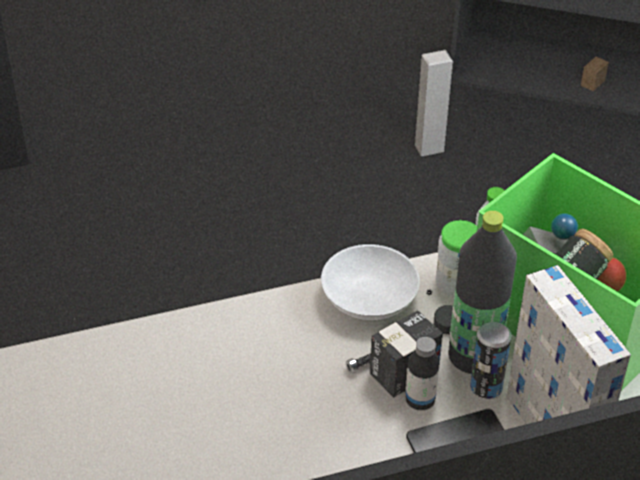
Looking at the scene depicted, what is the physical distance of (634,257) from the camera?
2.21 m

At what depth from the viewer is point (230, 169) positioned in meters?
3.60

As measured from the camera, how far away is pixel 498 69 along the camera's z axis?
3919mm

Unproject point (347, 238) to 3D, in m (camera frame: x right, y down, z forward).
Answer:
(0.071, -0.004, 3.414)

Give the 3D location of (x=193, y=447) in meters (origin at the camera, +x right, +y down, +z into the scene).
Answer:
(-0.196, 0.322, 2.057)

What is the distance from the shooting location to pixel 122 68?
392.6cm

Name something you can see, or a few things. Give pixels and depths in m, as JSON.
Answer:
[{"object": "ball", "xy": [564, 226], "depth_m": 2.155}]

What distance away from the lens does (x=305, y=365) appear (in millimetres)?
2179

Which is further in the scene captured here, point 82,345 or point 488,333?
point 82,345

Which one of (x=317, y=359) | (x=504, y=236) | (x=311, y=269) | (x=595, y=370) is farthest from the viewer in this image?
(x=311, y=269)

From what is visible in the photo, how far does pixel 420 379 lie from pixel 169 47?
2.19 meters

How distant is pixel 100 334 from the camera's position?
222.4cm

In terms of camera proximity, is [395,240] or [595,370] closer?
[595,370]

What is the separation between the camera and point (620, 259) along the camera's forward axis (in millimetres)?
2241

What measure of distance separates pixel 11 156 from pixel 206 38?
78.0cm

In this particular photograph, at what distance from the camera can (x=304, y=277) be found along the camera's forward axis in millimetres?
3311

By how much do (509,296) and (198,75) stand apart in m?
2.03

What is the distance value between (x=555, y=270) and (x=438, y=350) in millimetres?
273
